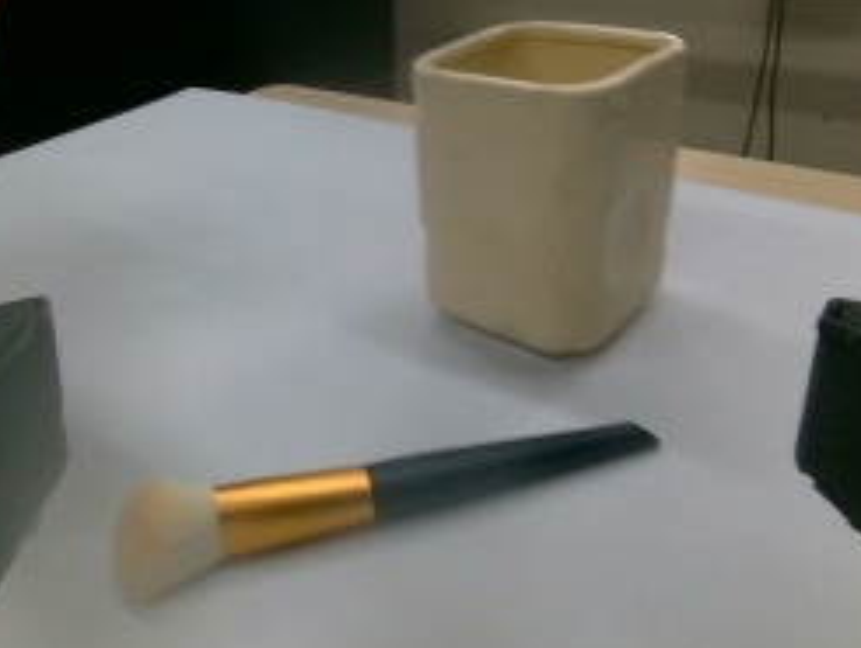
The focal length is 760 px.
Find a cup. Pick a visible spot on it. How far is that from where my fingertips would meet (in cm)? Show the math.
Where the fingertips would meet: pixel (419, 316), depth ≈ 11.2 cm
Cup: pixel (547, 96), depth ≈ 24.2 cm
Ahead = object depth - fingertip depth = 24.2 - 11.2 = 13.0 cm
Right of the fingertips ≈ 5.1 cm
Down from the fingertips ≈ -6.2 cm
Distance = √(ahead² + right² + down²) = √(13.0² + 5.1² + (-6.2)²) = 15.3 cm
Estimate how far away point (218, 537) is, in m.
0.218
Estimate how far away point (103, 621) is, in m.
0.212
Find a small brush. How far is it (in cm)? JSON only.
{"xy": [194, 527], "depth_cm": 21.4}
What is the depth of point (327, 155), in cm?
51.5
